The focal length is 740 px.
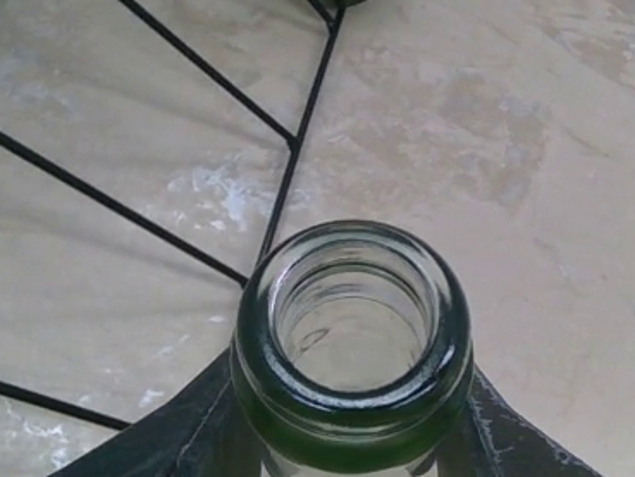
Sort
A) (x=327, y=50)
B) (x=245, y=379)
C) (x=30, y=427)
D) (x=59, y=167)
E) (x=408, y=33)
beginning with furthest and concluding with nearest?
(x=408, y=33), (x=327, y=50), (x=59, y=167), (x=30, y=427), (x=245, y=379)

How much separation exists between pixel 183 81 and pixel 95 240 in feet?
0.349

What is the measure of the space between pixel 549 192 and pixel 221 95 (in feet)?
0.688

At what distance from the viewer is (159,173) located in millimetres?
425

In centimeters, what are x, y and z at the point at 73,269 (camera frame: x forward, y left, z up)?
(40.3, 12.6, -1.6)

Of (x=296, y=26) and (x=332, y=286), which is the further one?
(x=296, y=26)

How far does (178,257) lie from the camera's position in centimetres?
41.2

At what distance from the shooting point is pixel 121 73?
439 millimetres

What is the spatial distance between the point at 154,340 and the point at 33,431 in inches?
2.77

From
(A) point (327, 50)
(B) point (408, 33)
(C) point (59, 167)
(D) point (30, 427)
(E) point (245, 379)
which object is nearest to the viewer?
(E) point (245, 379)

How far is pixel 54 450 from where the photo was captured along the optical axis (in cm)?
37.5

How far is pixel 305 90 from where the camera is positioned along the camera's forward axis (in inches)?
17.83

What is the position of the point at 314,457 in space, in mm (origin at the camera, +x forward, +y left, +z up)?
(104, 0, -30)

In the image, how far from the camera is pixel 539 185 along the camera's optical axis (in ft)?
1.498

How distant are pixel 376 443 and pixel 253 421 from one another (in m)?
0.018

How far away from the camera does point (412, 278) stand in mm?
111

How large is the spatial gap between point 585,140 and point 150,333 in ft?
0.969

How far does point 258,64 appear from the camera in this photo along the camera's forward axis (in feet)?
1.488

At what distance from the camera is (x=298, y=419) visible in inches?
4.00

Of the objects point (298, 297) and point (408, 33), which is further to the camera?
point (408, 33)

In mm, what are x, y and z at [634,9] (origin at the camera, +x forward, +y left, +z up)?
(511, -228, 165)

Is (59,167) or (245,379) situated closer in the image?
(245,379)
